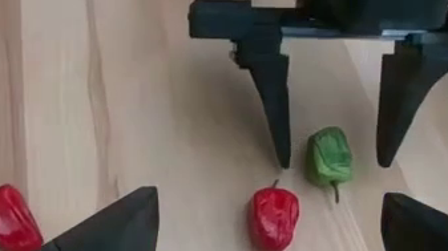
Q1. Determine the left-right offset of the green pepper from the fingertips. Reply in plain English.
A1. In the left-right direction, the green pepper is displaced from the claw by 47 millimeters right.

Q2. Need depth of the green pepper from the camera. Reply in plain English.
A2. As far as I can tell, the green pepper is 261 millimeters from the camera.

